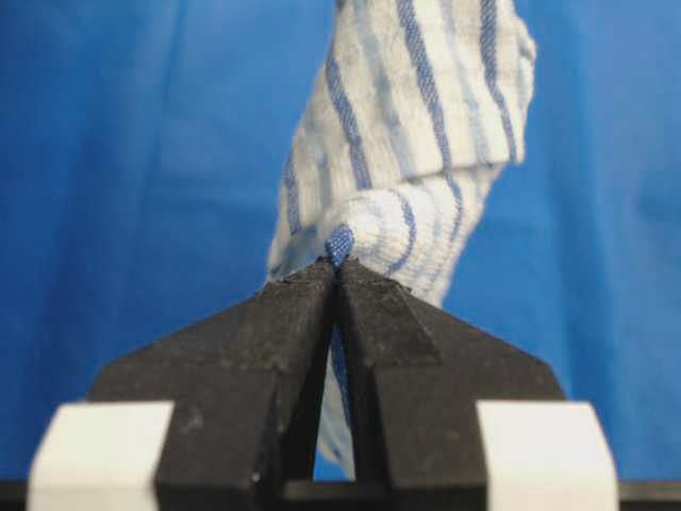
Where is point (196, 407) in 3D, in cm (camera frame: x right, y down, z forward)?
(-1.6, 1.9, 8.3)

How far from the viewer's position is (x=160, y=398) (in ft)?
0.274

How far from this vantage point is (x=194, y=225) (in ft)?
1.570

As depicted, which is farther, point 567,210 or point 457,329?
point 567,210

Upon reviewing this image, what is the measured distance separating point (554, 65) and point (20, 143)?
1.359 ft

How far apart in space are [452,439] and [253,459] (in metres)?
0.023

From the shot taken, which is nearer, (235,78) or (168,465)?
(168,465)

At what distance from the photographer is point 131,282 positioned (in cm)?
46.2

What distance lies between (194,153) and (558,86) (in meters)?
0.280

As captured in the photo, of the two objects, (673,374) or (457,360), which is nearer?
(457,360)

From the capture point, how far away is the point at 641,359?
41.8 cm

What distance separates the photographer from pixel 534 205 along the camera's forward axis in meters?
0.477

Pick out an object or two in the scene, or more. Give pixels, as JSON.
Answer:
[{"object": "towel", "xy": [415, 138]}]

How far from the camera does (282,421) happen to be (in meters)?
0.091

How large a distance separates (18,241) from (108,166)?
8.3cm

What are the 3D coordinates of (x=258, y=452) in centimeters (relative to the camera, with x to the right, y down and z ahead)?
(-0.8, 2.3, 7.8)

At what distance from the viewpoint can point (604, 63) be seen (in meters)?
0.514

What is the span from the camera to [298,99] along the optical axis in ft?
1.693
